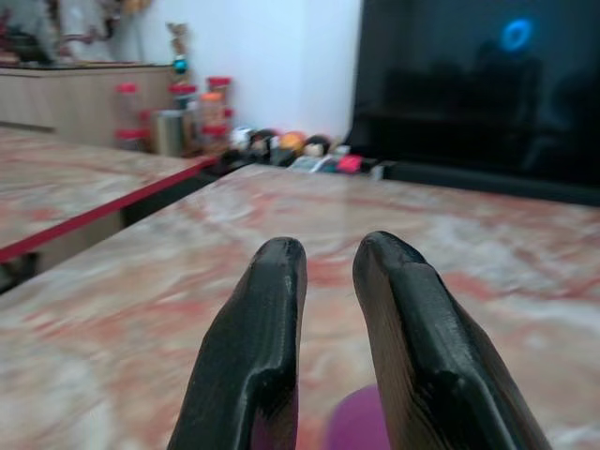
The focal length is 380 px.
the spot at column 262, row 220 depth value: 59cm
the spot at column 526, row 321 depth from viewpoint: 38cm
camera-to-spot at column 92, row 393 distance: 29cm
